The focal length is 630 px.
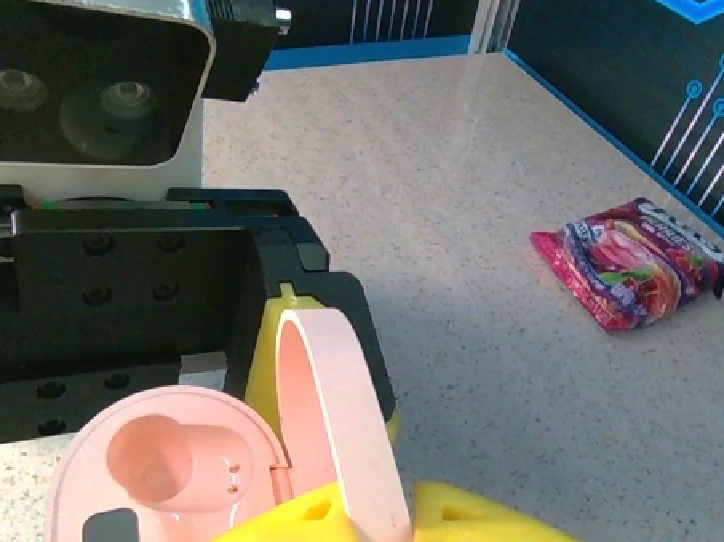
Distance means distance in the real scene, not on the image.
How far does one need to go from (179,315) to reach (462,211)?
0.438 m

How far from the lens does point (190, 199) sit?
0.164m

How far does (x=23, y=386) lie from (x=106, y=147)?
0.224 feet

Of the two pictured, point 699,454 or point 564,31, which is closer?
point 699,454

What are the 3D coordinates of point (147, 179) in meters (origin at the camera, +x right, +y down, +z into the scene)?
(-0.053, -0.023, 0.157)

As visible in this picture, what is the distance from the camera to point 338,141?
2.085 ft

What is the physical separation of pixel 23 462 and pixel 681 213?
0.602m

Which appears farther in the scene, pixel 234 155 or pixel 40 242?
pixel 234 155

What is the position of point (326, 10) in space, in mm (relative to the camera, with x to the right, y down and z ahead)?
(-43, -322, 780)

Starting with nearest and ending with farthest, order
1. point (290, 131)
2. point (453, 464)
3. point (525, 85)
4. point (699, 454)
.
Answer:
1. point (453, 464)
2. point (699, 454)
3. point (290, 131)
4. point (525, 85)

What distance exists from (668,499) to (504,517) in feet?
1.219

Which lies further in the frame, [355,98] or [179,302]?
[355,98]

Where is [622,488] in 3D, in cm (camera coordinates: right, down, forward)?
(16.5, 13.8, 38.6)

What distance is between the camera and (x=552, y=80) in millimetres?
821

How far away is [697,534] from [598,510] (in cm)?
6.2

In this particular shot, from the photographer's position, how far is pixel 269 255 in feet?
0.503

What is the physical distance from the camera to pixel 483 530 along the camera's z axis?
0.073 metres

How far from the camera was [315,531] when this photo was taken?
7.4 centimetres

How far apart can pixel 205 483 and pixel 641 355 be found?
43.2 cm

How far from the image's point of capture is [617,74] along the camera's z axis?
72.2 cm

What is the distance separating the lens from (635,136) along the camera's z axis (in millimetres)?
715

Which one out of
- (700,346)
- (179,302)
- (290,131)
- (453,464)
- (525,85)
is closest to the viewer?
(179,302)

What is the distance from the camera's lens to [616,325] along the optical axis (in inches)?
18.58
